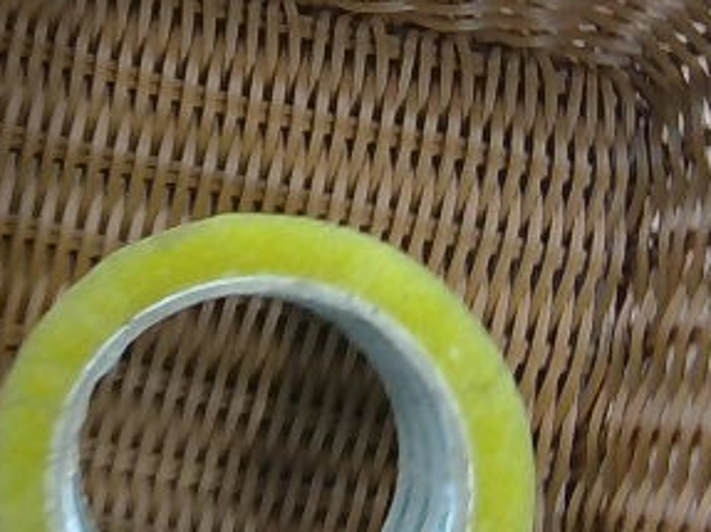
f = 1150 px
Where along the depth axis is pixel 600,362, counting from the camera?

29.0 centimeters.

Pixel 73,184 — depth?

26.8 centimeters.

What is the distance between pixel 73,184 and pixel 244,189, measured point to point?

4.1 centimeters.

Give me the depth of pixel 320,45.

27.9 centimeters.

